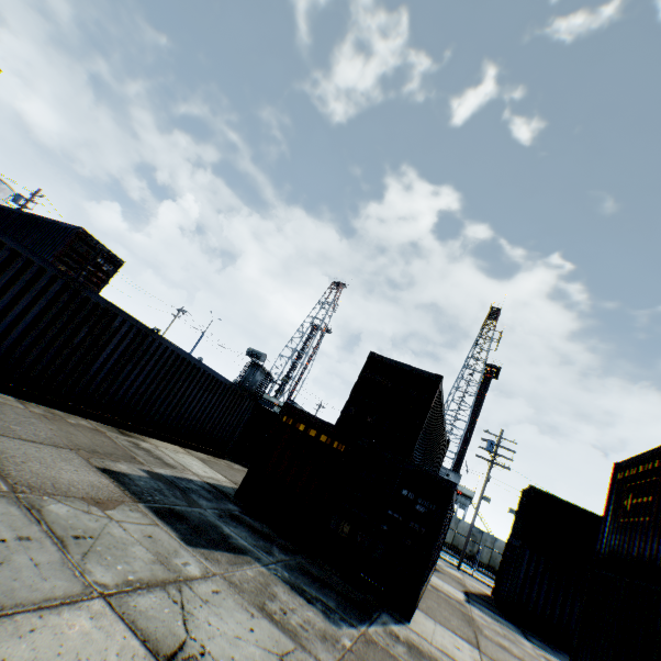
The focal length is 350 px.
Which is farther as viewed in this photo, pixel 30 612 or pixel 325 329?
pixel 325 329

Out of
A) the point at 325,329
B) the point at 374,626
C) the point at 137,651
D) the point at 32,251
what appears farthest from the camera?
the point at 325,329

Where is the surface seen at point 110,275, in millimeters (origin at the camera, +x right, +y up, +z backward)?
(-11313, 2827, -17889)

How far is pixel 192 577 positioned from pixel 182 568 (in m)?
0.19

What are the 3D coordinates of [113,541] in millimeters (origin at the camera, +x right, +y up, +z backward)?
(-2726, -2660, -4393)

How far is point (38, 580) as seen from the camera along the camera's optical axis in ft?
10.3

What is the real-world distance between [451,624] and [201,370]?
35.1 feet

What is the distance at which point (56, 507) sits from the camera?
445 cm

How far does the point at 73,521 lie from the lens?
4358mm

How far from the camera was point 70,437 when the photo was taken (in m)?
7.45

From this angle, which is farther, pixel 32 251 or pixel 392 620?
pixel 32 251

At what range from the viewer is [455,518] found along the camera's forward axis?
1517 inches

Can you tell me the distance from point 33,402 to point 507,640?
14854 mm

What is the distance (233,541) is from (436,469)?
1545cm

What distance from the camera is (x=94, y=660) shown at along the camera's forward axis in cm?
266

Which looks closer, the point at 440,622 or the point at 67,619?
the point at 67,619

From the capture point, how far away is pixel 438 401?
41.4ft

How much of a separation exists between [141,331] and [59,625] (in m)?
8.72

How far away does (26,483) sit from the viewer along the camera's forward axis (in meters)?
4.64

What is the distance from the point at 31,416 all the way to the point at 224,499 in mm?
4789

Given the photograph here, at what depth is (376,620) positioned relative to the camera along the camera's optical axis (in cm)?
654

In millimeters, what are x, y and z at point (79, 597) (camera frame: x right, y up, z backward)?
(-2288, -2441, -3187)

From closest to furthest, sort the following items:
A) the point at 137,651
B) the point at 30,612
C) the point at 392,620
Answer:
the point at 30,612
the point at 137,651
the point at 392,620
